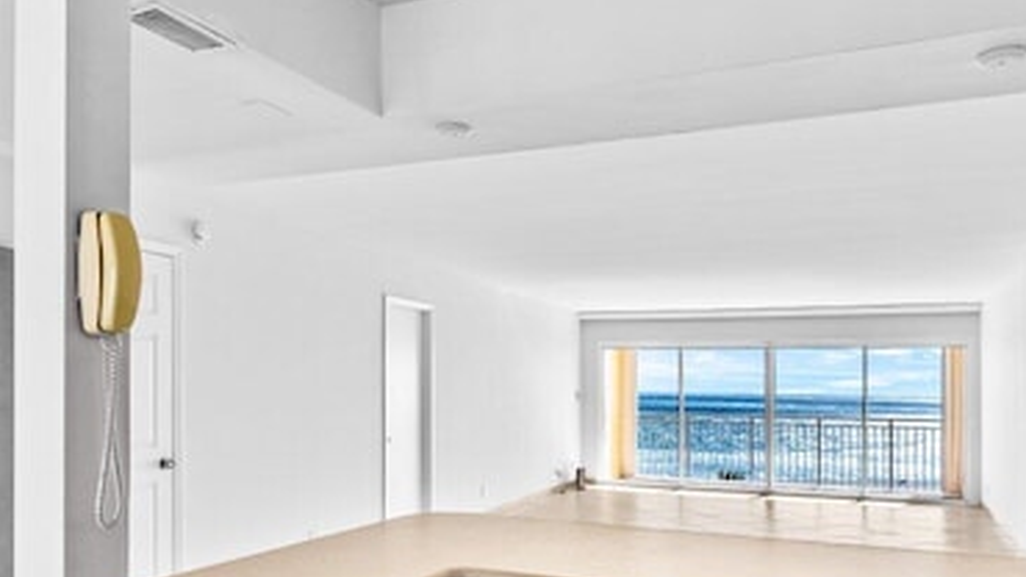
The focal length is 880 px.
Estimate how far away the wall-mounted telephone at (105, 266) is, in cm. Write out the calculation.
Opposite edges: (109, 210), (109, 337)
Actual span parallel to the image plane: about 23.9 cm
Span in the image = 337 - 210 = 127 px
Depth = focal length * actual span / span in the image = 880 * 23.9 / 127 = 165.6 cm
